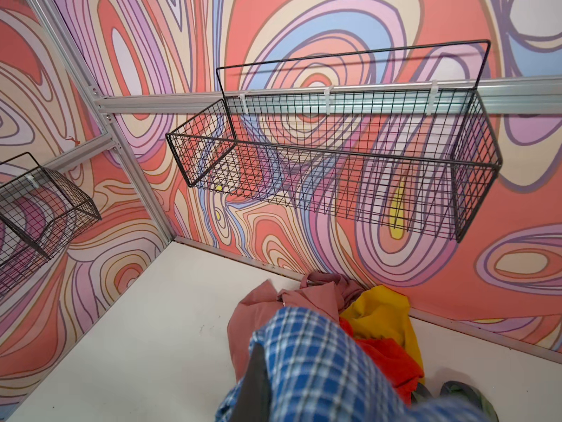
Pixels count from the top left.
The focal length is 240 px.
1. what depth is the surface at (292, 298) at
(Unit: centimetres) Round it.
Approximately 54 cm.
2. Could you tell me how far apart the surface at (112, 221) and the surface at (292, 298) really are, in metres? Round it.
Approximately 0.59 m.
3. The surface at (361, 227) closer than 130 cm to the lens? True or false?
True.
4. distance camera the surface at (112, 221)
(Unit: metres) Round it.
Approximately 0.71 m.
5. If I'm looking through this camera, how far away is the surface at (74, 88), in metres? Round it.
Approximately 0.57 m.
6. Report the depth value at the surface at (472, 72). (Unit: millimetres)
Approximately 317 mm.
